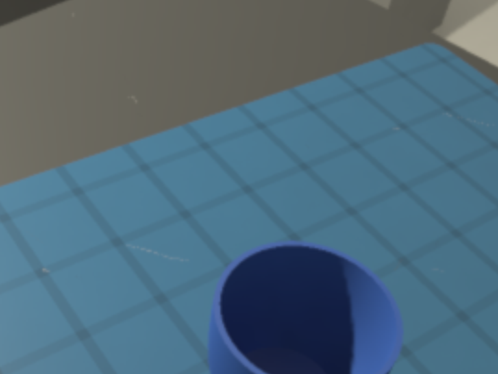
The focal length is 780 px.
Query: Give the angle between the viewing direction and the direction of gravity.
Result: about 48 deg
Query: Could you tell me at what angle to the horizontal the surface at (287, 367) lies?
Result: about 0 deg
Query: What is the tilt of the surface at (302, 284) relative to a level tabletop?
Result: about 85 deg
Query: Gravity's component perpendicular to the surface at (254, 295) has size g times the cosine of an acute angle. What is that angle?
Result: about 83 deg
